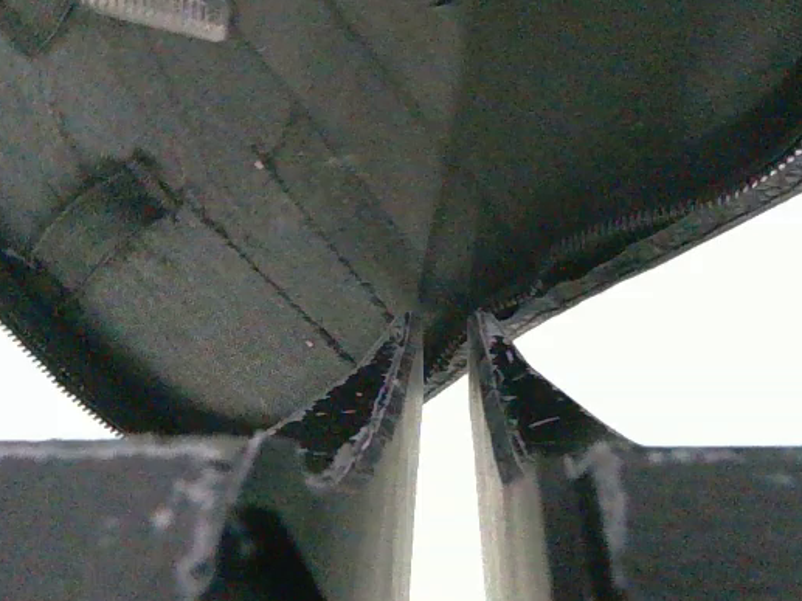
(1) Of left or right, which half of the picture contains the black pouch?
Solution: right
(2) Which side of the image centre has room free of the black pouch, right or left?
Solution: left
